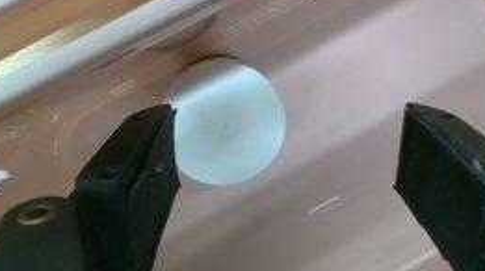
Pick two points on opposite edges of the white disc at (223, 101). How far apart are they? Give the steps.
True size: about 4.0 cm
Edges: (215, 58), (239, 182)
Apparent size = sqrt((239 - 215)^2 + (182 - 58)^2) = 126 px
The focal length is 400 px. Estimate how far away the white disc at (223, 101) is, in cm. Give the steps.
Distance from the camera = focal length * true size / apparent size = 400 * 4.0 / 126 = 12.7 cm
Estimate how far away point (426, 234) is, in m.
0.20
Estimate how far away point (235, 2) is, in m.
0.17
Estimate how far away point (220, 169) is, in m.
0.13
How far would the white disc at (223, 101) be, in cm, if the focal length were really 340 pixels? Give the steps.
Distance from the camera = focal length * true size / apparent size = 340 * 4.0 / 126 = 10.8 cm
